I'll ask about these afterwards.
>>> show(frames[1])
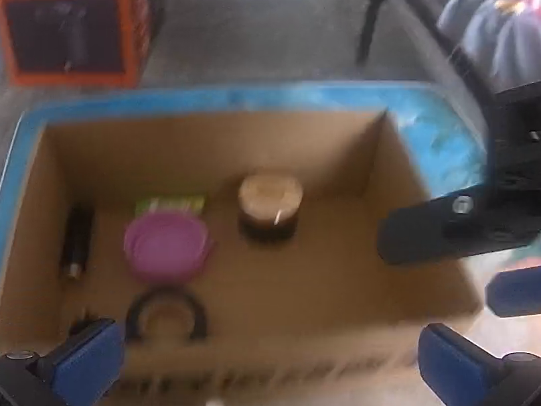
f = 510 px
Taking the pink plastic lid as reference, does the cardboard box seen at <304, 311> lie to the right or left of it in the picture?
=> right
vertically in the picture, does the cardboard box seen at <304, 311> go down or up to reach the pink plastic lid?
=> up
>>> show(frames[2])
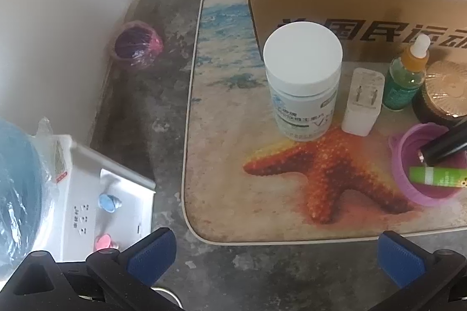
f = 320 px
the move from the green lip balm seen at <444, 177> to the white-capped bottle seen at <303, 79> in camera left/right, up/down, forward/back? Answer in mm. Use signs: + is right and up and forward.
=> [-134, 68, -56]
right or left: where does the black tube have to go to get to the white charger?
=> left
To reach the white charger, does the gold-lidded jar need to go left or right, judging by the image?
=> left
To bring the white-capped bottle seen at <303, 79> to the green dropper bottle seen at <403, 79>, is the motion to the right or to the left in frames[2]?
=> right
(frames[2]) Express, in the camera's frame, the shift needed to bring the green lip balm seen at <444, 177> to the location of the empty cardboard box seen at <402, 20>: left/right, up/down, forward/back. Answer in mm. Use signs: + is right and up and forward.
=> [-48, 131, -28]
